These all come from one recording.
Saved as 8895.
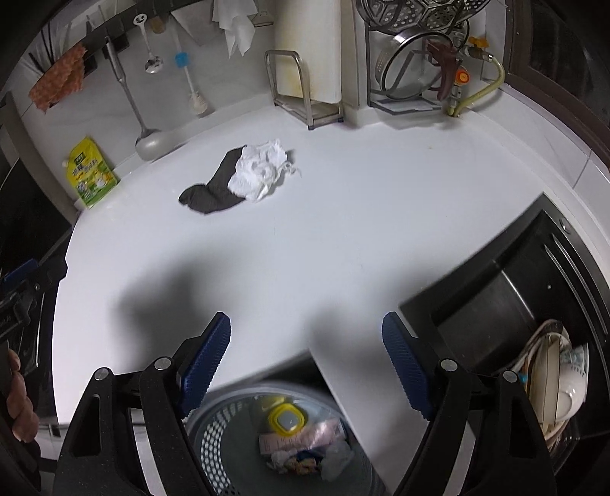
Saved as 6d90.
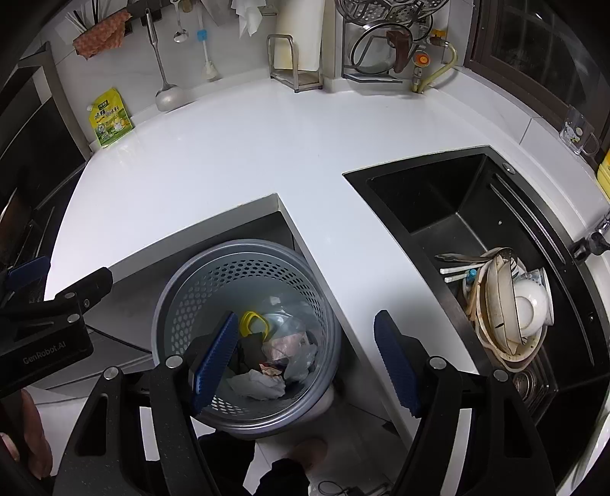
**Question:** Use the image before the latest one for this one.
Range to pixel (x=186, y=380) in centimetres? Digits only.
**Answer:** 6.6

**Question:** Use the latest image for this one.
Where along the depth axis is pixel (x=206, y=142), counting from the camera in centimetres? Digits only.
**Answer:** 38.2

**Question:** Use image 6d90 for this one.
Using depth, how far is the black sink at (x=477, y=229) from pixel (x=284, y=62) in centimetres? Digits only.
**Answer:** 68.8

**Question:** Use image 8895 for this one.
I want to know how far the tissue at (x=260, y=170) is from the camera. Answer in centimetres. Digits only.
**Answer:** 30.2

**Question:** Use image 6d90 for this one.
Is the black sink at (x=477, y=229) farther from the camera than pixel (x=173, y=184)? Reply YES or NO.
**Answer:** YES

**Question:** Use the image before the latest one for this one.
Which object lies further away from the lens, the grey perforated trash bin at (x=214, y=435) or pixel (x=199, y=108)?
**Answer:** pixel (x=199, y=108)

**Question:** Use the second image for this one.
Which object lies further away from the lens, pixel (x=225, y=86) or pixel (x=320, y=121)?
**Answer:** pixel (x=225, y=86)

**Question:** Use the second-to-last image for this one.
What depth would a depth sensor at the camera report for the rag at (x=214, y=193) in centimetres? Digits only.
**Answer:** 32.0

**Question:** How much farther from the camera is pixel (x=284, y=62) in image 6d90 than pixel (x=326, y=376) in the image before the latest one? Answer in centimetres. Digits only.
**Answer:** 29.3

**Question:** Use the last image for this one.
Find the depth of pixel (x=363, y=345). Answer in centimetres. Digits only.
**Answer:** 19.7

